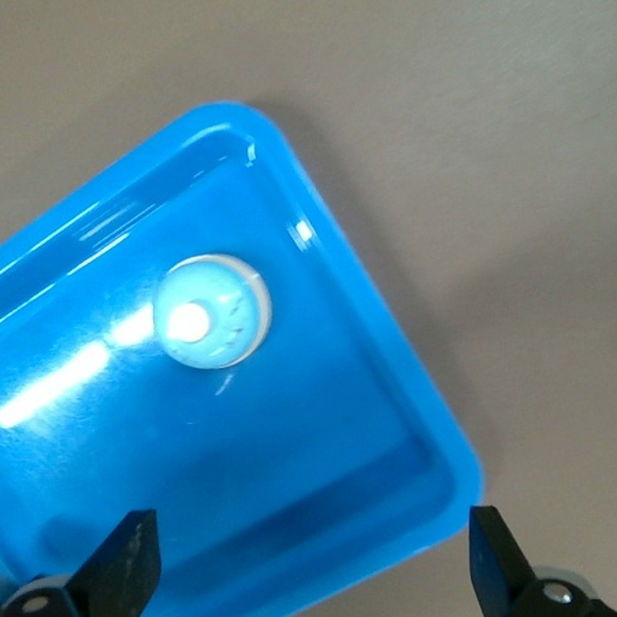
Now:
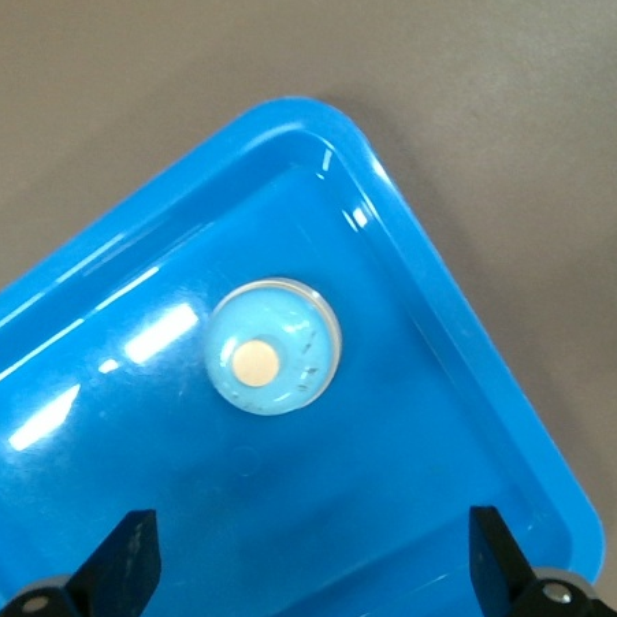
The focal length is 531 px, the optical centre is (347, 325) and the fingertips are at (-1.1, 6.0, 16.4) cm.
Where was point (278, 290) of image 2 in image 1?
[213, 263]
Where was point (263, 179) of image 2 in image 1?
[204, 170]
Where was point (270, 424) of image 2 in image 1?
[210, 379]
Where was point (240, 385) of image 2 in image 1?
[177, 341]
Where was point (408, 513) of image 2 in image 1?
[329, 456]
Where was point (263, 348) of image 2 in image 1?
[197, 310]
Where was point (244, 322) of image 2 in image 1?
[183, 289]
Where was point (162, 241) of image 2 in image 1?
[119, 219]
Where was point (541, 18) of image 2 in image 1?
[437, 39]
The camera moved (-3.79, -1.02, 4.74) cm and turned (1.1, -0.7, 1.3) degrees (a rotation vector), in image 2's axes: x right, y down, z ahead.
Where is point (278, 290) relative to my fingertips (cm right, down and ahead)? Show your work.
Same point in image 1: (213, 263)
Lens distortion: small
Corrected for the turn = (213, 263) rotated by (-1.1, 0.7, -1.3) degrees = (219, 276)
Shift in x = 219 - 278 = -59 px
Pixels from centre = 219 - 347 = -128 px
Depth = (focal length × move right - pixels from centre × move ahead) / shift = (531 × (-3.79) - (-128) × 4.74) / (-59) = (-2012.49 - (-606.72)) / (-59) = -1405.77 / (-59) = 23.8 cm
Right of the camera = (x - centre x) × depth / focal length = (278 - 347) × 23.8 / 531 = -3.1 cm
Down from the camera = (y - centre y) × depth / focal length = (290 - 325) × 23.8 / 531 = -1.6 cm
From the fingertips = (right, down, depth) - fingertips = (-3.1, -1.6, 23.8) - (-1.1, 6.0, 16.4) = (-2.0, -7.6, 7.4) cm
Would closing now pinch that exact spot? no
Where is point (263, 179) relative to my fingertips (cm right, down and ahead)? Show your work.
Same point in image 1: (204, 170)
Lens distortion: small
Corrected for the turn = (204, 170) rotated by (-1.1, 0.7, -1.3) degrees = (208, 185)
Shift in x = 208 - 263 = -55 px
Pixels from centre = 208 - 347 = -139 px
Depth = (focal length × move right - pixels from centre × move ahead) / shift = (531 × (-3.79) - (-139) × 4.74) / (-55) = (-2012.49 - (-658.86)) / (-55) = -1353.63 / (-55) = 24.6 cm
Right of the camera = (x - centre x) × depth / focal length = (263 - 347) × 24.6 / 531 = -3.9 cm
Down from the camera = (y - centre y) × depth / focal length = (179 - 325) × 24.6 / 531 = -6.8 cm
From the fingertips = (right, down, depth) - fingertips = (-3.9, -6.8, 24.6) - (-1.1, 6.0, 16.4) = (-2.8, -12.8, 8.2) cm
Would closing now pinch that exact spot? no
